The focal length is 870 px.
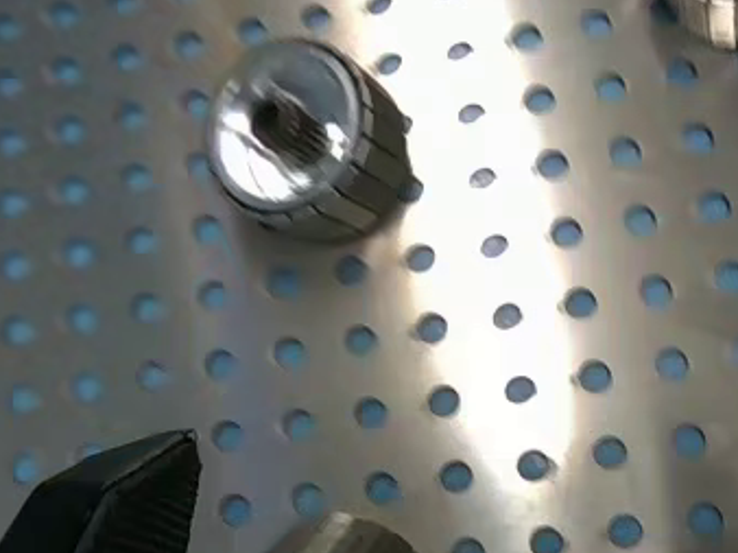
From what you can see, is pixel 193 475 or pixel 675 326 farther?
pixel 675 326

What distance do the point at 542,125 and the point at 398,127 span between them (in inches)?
1.35

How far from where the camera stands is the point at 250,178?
19.8 centimetres

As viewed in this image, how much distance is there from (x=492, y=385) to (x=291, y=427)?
0.047m

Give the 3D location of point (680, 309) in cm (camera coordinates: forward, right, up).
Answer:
(18.7, 6.9, -0.7)

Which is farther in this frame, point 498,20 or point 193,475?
point 498,20

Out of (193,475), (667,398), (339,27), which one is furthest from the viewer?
(339,27)

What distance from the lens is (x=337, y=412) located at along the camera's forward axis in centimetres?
19.8

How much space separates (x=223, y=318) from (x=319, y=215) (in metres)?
0.037

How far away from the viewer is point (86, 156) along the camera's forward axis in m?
0.233

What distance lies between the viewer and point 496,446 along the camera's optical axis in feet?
0.619

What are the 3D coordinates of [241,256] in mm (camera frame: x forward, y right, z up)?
(214, -31, 5)

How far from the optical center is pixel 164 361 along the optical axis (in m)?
0.213

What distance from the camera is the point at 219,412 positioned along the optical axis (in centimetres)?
20.6

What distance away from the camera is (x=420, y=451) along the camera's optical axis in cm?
19.2

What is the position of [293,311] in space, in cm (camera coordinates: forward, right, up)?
(20.7, -1.8, -0.9)

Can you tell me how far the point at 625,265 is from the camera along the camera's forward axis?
7.58 inches

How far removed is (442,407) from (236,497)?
0.172 ft

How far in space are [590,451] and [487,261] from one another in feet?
0.161

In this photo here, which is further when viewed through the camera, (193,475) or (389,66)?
(389,66)

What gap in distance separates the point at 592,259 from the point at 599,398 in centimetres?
3.2

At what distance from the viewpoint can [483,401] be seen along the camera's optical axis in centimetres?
19.2

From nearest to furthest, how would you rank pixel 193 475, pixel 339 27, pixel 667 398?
pixel 193 475
pixel 667 398
pixel 339 27
